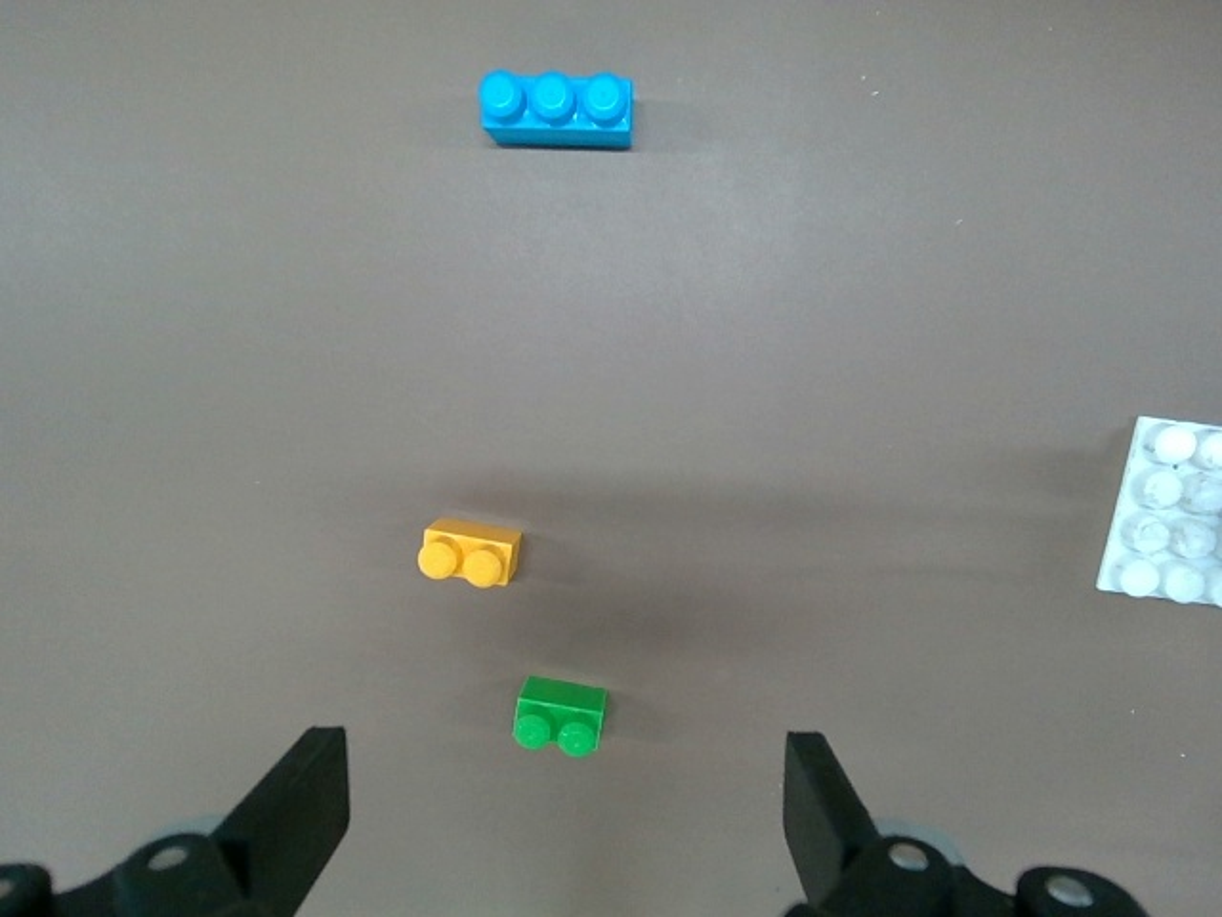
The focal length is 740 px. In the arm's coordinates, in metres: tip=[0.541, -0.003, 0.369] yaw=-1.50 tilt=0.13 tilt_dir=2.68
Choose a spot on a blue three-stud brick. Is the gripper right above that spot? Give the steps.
Blue three-stud brick: at (548, 109)
Going straight down, the gripper lands at: (636, 449)
Offset right in the image: about -0.049 m
Offset up in the image: about 0.219 m
Image right, in the arm's axes = (cos(yaw), sin(yaw)) = (cos(-1.50), sin(-1.50)) = (0.071, -0.997)
Image up, in the arm's axes = (-sin(yaw), cos(yaw)) = (0.997, 0.071)
Move = offset right * image right + offset up * image up = -0.049 * (0.071, -0.997) + 0.219 * (0.997, 0.071) = (0.215, 0.064) m
New position = tip + move = (0.541, -0.003) + (0.215, 0.064) = (0.756, 0.061) m
Distance to move = sqrt(0.215^2 + 0.064^2) = 0.224 m
Lined up (within 0.02 m)? 0.224 >= 0.02, so no
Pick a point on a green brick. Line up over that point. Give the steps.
Green brick: at (558, 711)
Going straight down, the gripper lands at: (636, 449)
Offset right in the image: about -0.058 m
Offset up in the image: about -0.182 m
Image right, in the arm's axes = (cos(yaw), sin(yaw)) = (cos(-1.50), sin(-1.50)) = (0.071, -0.997)
Image up, in the arm's axes = (-sin(yaw), cos(yaw)) = (0.997, 0.071)
Move = offset right * image right + offset up * image up = -0.058 * (0.071, -0.997) + (-0.182) * (0.997, 0.071) = (-0.186, 0.045) m
New position = tip + move = (0.541, -0.003) + (-0.186, 0.045) = (0.355, 0.042) m
Distance to move = sqrt((-0.186)^2 + 0.045^2) = 0.191 m
Lined up before moving (within 0.02 m)? 0.191 >= 0.02, so no
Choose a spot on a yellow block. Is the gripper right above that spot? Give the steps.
Yellow block: at (478, 553)
Going straight down, the gripper lands at: (636, 449)
Offset right in the image: about -0.107 m
Offset up in the image: about -0.061 m
Image right, in the arm's axes = (cos(yaw), sin(yaw)) = (cos(-1.50), sin(-1.50)) = (0.071, -0.997)
Image up, in the arm's axes = (-sin(yaw), cos(yaw)) = (0.997, 0.071)
Move = offset right * image right + offset up * image up = -0.107 * (0.071, -0.997) + (-0.061) * (0.997, 0.071) = (-0.068, 0.102) m
New position = tip + move = (0.541, -0.003) + (-0.068, 0.102) = (0.473, 0.099) m
Distance to move = sqrt((-0.068)^2 + 0.102^2) = 0.123 m
Lined up (within 0.02 m)? 0.123 >= 0.02, so no
